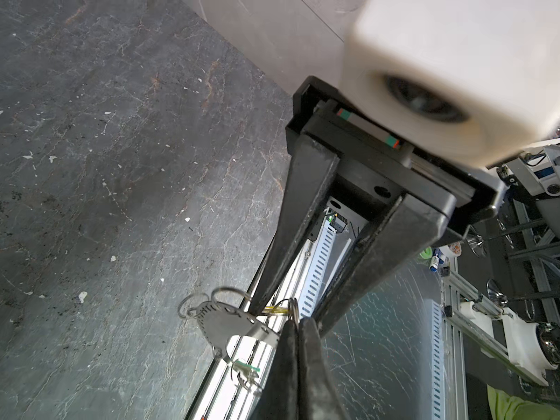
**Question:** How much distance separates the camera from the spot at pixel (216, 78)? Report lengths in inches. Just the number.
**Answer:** 22.8

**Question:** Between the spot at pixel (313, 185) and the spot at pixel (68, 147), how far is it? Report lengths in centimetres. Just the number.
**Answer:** 45.3

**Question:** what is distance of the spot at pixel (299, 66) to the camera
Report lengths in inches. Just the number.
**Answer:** 26.6

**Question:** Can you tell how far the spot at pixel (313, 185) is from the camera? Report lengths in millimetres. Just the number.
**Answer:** 106

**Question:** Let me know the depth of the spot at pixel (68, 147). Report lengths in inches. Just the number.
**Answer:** 15.4

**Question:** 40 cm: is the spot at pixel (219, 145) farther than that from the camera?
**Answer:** yep

